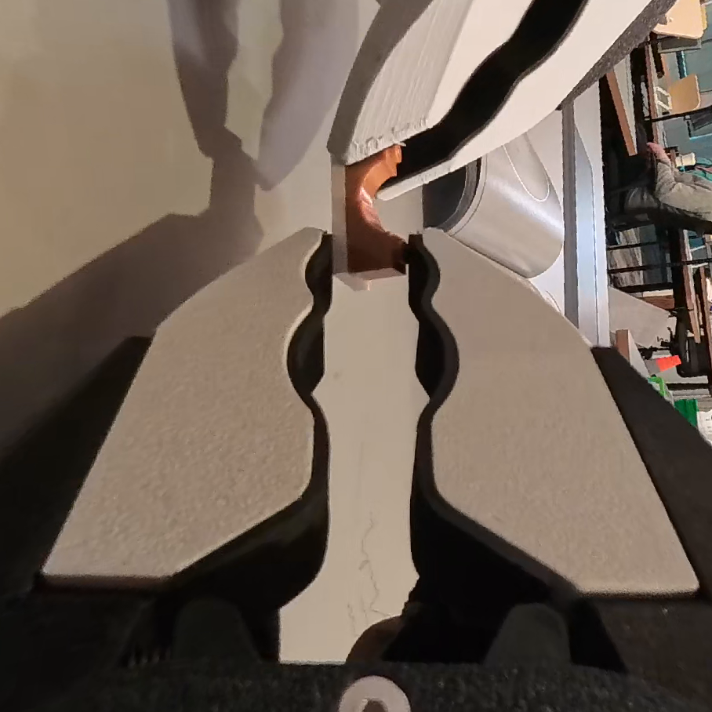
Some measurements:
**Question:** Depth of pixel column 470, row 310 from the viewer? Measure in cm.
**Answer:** 10 cm

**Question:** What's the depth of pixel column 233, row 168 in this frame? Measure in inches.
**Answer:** 6 in

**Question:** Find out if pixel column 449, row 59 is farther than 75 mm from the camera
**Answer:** yes

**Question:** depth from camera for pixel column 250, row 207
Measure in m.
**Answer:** 0.17 m

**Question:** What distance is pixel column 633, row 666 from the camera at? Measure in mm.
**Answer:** 61 mm

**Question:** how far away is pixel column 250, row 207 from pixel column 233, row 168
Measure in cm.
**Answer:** 1 cm

